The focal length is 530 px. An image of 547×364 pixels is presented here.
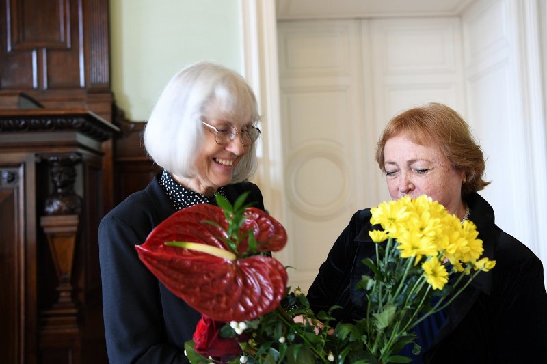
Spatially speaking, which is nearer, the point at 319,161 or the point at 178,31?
the point at 178,31

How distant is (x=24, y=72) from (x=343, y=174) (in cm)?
213

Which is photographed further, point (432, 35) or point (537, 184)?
point (432, 35)

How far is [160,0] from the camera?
310 centimetres

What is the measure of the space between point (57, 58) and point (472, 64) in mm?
2716

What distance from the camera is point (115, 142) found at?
10.1 feet

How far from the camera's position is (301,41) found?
3.71 meters

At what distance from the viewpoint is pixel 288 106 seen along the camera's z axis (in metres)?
3.71

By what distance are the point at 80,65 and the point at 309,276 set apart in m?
1.99

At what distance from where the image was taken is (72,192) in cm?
224

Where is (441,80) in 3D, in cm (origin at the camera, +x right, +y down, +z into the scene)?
(121, -73, 379)

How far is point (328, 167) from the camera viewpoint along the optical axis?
12.2 ft

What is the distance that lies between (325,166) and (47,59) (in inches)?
74.9

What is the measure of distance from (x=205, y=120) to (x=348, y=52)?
2892 millimetres

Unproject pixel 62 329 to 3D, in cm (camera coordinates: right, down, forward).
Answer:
(-85, 59, 212)

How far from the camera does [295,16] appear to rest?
3631 mm

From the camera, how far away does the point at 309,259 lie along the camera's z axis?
3648mm

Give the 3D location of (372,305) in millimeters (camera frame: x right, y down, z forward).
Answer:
(138, 172, 731)

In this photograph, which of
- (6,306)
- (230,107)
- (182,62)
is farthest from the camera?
(182,62)

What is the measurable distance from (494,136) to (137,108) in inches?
91.1

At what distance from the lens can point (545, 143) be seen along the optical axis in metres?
3.11

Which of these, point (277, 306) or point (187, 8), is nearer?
point (277, 306)

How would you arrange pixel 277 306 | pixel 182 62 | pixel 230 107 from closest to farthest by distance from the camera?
pixel 277 306
pixel 230 107
pixel 182 62
